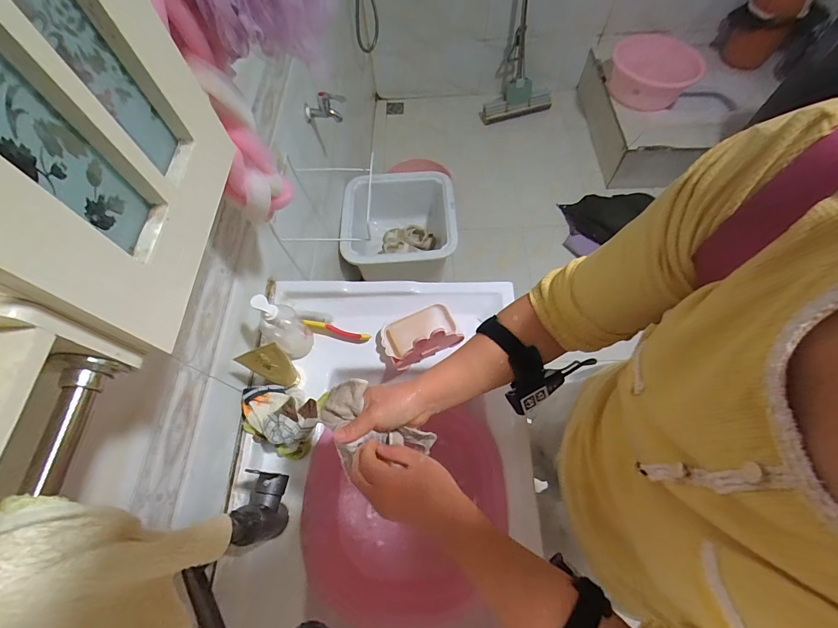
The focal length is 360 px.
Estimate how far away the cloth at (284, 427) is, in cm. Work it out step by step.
Opposite edges: (242, 421), (319, 421)
Physical span ≈ 13.2 cm
Span in pixels = 319 - 242 = 77 px
Distance = focal length × physical span / span in pixels = 360 × 13.2 / 77 = 61.7 cm
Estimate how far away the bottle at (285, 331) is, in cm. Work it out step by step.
Opposite edges: (249, 302), (314, 341)
Physical span ≈ 12.8 cm
Span in pixels = √((314 - 249)² + (341 - 302)²) = 76 px
Distance = focal length × physical span / span in pixels = 360 × 12.8 / 76 = 60.6 cm
